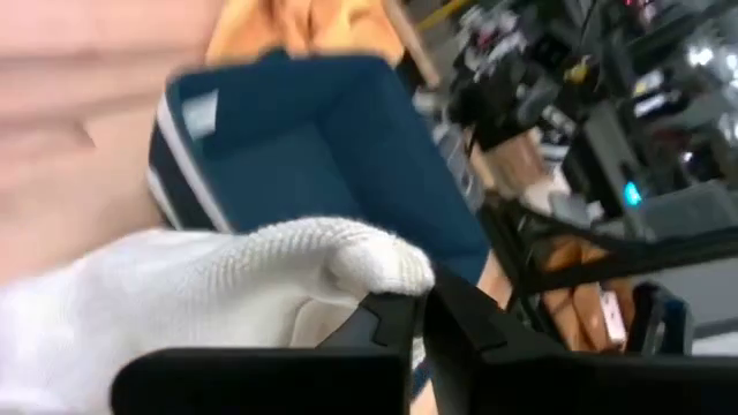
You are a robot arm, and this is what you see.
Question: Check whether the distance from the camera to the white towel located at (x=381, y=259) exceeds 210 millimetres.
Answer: No.

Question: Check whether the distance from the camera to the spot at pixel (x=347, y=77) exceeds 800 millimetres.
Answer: No.

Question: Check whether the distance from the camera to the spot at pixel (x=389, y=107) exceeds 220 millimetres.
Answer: Yes.

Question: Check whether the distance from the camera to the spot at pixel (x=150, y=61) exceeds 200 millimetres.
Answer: Yes.

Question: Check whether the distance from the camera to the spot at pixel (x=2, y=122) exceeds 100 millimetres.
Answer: Yes.

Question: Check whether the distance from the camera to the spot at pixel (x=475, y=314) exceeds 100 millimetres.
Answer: No.

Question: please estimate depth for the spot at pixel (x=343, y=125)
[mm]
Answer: Approx. 494 millimetres.

